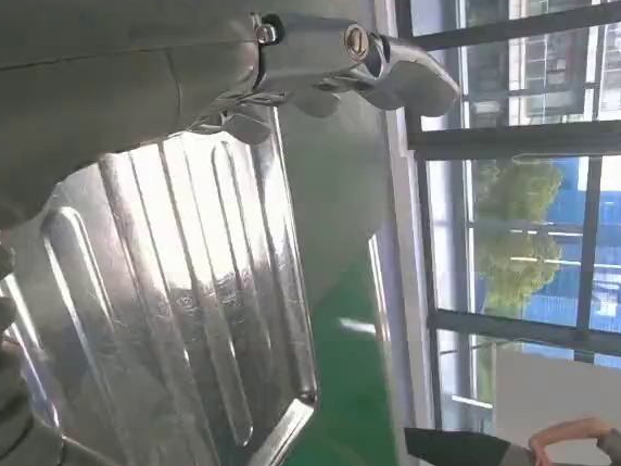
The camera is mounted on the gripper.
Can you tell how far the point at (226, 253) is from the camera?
31.7 centimetres.
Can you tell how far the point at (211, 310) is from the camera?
30.4 centimetres.
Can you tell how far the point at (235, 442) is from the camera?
32.1 centimetres.
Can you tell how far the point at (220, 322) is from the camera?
31.3 centimetres.
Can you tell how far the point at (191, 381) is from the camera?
28.7 centimetres.
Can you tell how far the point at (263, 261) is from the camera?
34.9 centimetres.
